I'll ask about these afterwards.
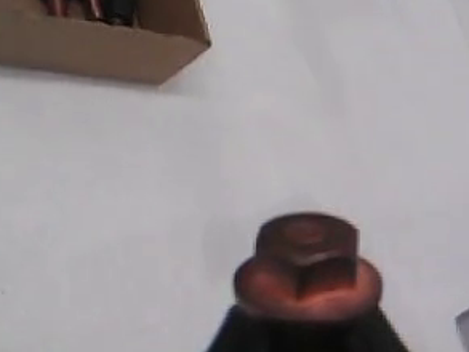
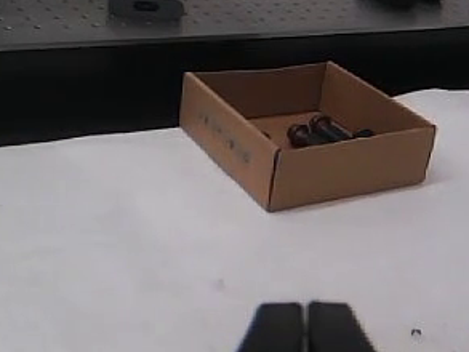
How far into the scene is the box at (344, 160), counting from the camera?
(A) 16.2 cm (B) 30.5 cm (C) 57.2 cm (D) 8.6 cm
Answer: C
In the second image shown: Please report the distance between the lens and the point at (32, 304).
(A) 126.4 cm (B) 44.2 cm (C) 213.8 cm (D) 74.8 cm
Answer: B
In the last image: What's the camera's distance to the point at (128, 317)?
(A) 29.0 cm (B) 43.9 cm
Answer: B
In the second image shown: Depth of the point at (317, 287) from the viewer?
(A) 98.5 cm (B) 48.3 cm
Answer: B
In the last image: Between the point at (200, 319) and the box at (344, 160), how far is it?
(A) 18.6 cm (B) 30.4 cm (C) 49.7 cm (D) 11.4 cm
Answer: A
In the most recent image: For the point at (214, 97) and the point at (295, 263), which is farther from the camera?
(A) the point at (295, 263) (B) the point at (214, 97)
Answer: B
